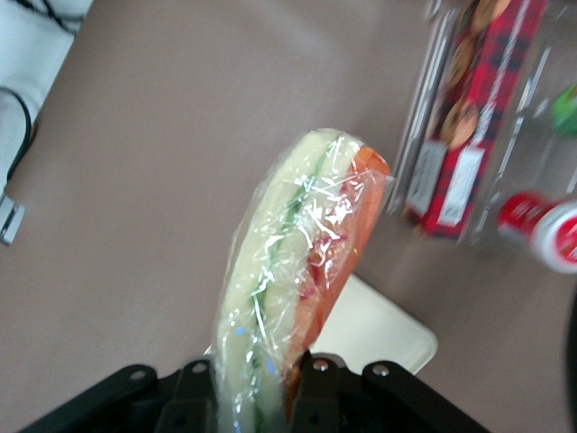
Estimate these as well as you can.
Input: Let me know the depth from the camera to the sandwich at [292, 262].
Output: I'd estimate 13.0cm.
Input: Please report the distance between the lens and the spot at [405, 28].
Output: It's 40.4cm away.
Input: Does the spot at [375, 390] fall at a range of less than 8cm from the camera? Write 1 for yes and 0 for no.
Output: 0
